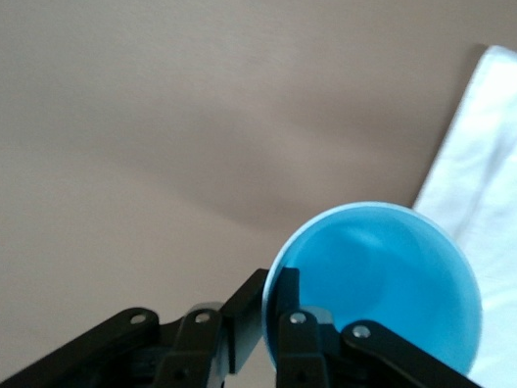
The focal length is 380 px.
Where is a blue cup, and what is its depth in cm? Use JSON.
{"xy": [374, 261], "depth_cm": 18.9}
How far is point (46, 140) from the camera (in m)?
0.306
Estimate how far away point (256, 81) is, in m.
0.285
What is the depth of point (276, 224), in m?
0.306
